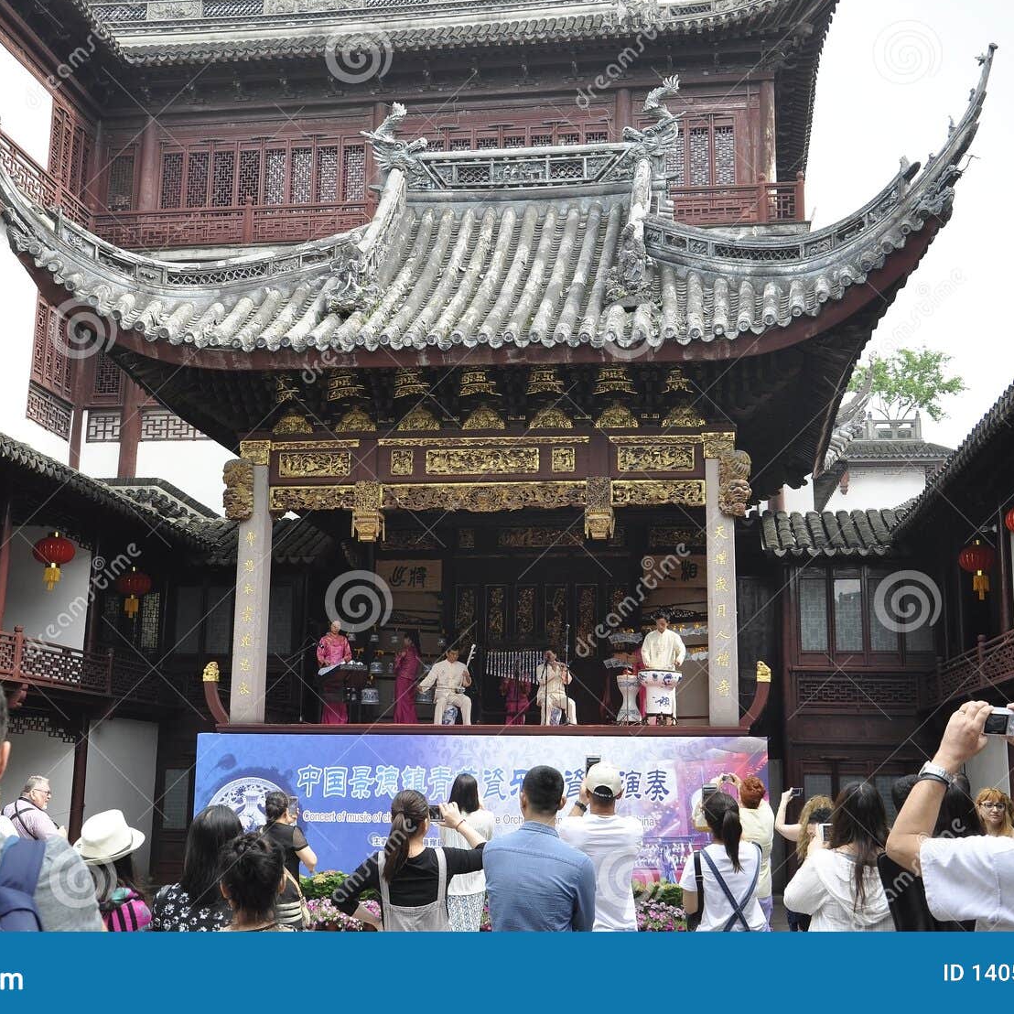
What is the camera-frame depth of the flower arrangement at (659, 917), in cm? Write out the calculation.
Edge pixels: (636, 917), (685, 916)
Actual size parallel to the image plane ≈ 31.1 cm
Size in the image = sqrt((685 - 636)^2 + (917 - 916)^2) = 49 px
Focal length ≈ 1340 px
Depth = focal length * actual size / size in the image = 1340 * 31.1 / 49 = 850.5 cm
